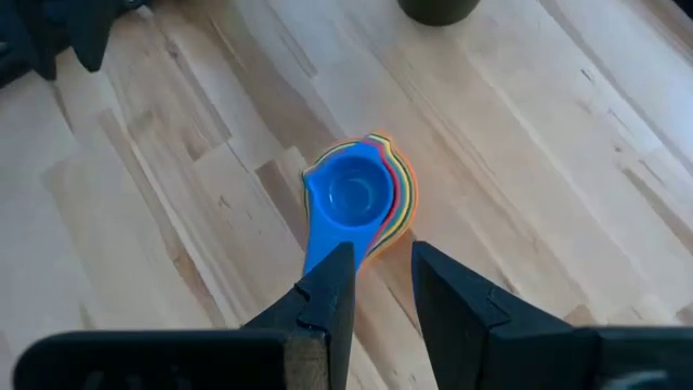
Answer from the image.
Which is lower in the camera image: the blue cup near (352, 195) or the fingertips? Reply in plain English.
In the camera image, the fingertips appear lower than the blue cup near (352, 195).

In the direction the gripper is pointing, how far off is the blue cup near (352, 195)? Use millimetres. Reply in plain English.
The forward offset of the blue cup near (352, 195) from the gripper's fingertips along the gripper's axis is 139 millimetres.

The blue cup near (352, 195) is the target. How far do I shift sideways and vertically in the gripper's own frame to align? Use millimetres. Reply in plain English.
The in-plane displacement from the gripper axis to the blue cup near (352, 195) amounts to 12 millimetres to the left and 32 millimetres down.

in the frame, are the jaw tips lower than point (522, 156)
Yes.

